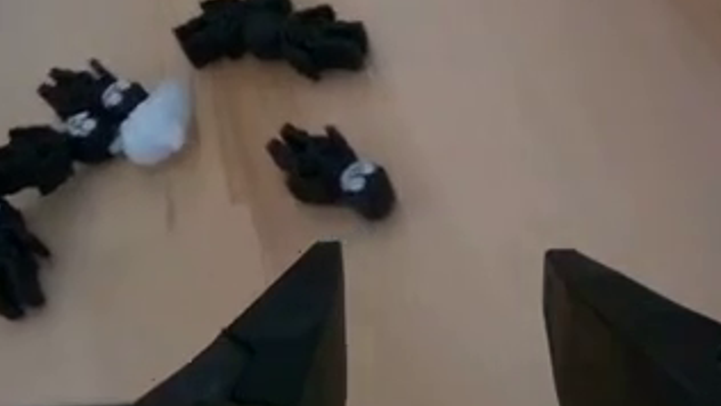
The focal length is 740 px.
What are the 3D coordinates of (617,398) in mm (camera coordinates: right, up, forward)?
(29, -22, 81)

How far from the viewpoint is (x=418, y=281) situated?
0.168 m

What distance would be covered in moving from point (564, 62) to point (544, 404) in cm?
8.8

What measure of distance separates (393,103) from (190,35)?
0.063m

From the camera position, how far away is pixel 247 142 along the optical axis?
198mm

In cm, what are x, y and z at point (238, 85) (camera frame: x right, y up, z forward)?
(-3.4, 3.3, 20.9)

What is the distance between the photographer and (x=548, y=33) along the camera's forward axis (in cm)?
19.3

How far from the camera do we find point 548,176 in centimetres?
17.2

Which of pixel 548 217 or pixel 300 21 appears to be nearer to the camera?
pixel 548 217

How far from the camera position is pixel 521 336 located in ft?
0.512

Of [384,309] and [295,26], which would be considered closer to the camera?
[384,309]

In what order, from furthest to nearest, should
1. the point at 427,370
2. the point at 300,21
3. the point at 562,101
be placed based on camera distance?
1. the point at 300,21
2. the point at 562,101
3. the point at 427,370

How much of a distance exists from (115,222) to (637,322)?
5.87 inches

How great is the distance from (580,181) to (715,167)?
0.100ft

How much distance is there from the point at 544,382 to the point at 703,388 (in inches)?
3.42

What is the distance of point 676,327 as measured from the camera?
79 mm

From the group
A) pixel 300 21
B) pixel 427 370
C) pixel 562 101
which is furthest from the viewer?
pixel 300 21

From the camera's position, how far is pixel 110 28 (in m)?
0.233

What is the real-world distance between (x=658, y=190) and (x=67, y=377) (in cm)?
14.2

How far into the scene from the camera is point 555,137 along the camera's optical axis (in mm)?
177

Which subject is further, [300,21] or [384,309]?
[300,21]

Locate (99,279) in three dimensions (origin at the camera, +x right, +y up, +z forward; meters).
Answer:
(-0.064, -0.019, 0.188)

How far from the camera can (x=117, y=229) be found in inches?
7.66
